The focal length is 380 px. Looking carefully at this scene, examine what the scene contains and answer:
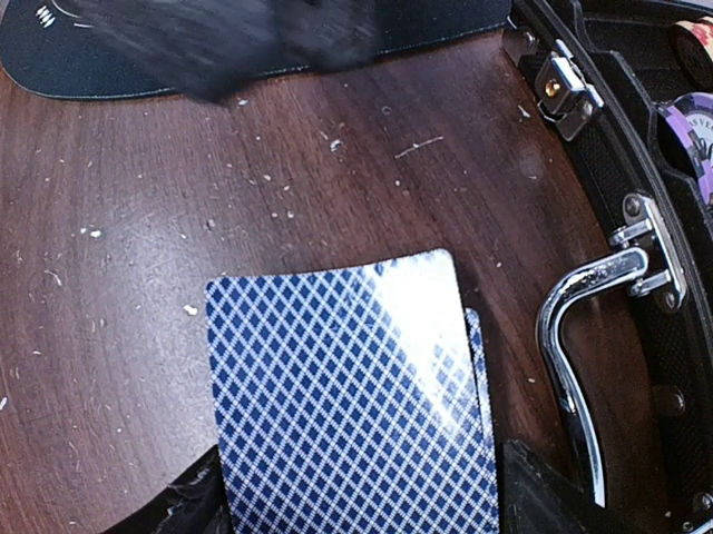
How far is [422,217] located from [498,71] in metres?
0.07

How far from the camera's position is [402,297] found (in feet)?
0.28

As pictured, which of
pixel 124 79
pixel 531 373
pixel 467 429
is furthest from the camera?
pixel 124 79

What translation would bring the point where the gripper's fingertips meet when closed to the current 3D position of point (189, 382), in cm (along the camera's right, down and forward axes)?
(-5.2, -2.0, 0.9)

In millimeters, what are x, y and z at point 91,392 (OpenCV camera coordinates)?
(-90, 43, 99)

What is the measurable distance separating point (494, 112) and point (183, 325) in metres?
0.12

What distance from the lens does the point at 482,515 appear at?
0.07 metres

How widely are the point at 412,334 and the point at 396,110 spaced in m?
0.08

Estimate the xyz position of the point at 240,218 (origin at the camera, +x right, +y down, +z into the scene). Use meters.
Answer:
(-0.038, -0.014, 0.113)

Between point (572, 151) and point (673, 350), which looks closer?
point (673, 350)

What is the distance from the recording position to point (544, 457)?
9.4cm

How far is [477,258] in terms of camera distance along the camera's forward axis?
109mm

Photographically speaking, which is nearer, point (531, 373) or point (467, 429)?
point (467, 429)

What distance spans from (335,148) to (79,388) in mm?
120

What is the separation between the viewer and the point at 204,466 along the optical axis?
7.7cm

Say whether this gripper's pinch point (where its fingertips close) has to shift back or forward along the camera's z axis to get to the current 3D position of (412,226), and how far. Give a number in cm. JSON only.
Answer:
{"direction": "forward", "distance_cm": 1.9}

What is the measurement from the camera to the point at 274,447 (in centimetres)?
7.5

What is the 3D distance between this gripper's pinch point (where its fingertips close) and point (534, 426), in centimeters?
5.0

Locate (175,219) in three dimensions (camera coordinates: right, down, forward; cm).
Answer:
(-6.1, -1.5, 11.3)

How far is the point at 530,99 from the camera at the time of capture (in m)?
0.12

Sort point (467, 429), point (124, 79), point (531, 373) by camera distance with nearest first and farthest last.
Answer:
point (467, 429), point (531, 373), point (124, 79)

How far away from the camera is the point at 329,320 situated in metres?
0.08

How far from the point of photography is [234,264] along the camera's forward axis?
109 millimetres

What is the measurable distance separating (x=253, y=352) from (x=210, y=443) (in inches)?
1.63

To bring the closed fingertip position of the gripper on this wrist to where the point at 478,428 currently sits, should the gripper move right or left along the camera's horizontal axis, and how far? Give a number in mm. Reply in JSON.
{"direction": "right", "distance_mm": 25}

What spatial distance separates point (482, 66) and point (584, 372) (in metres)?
0.12
